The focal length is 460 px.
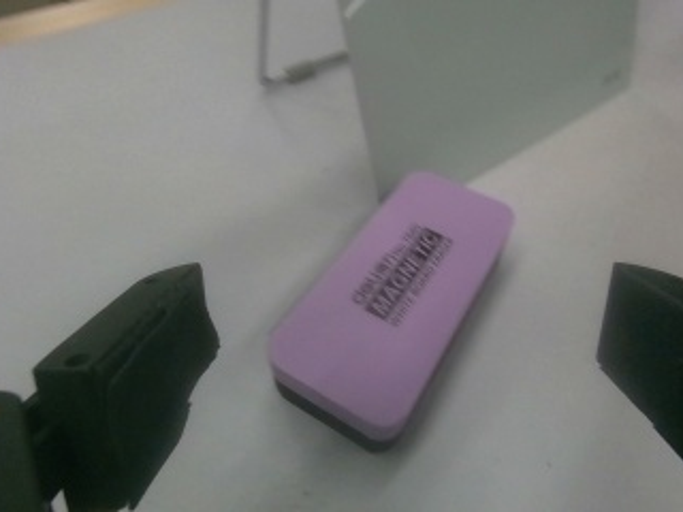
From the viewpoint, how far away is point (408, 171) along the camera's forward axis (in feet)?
0.693

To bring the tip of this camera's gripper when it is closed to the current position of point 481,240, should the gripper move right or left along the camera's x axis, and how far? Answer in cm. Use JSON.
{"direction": "right", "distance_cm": 4.0}

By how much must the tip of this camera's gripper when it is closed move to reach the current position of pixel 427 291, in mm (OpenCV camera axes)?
(16, 6, 48)

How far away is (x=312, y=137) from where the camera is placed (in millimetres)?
260

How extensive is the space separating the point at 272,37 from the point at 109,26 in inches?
4.67

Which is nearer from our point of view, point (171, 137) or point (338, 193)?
point (338, 193)

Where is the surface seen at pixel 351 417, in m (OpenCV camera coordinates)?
(0.003, 0.047, 0.136)

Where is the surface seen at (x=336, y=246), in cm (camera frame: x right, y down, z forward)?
(-0.2, -0.4, 20.7)

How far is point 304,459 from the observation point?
14.8 centimetres

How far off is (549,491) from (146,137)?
250 millimetres

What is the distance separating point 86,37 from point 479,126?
0.923 feet

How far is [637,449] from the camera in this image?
0.496ft

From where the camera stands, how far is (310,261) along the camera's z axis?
0.661 feet

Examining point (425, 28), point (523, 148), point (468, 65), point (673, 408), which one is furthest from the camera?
point (523, 148)

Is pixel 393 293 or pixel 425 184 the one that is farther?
pixel 425 184

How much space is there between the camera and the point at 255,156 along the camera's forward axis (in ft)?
0.817

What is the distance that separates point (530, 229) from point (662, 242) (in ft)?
0.204

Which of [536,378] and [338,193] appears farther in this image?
[338,193]

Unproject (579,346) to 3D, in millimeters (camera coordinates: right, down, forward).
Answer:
(92, 35, 176)

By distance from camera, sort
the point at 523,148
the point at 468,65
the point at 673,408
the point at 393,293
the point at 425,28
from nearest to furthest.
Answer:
the point at 673,408
the point at 393,293
the point at 425,28
the point at 468,65
the point at 523,148

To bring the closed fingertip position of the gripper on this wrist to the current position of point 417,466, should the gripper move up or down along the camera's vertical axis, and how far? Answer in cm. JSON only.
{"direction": "down", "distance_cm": 6.1}

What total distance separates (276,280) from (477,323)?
83 mm

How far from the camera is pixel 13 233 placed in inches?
8.24

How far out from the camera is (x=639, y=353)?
3.18 inches

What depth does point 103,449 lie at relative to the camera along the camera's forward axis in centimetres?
6.3

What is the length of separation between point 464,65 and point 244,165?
11.9 cm

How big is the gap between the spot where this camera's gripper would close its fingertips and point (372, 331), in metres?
0.042
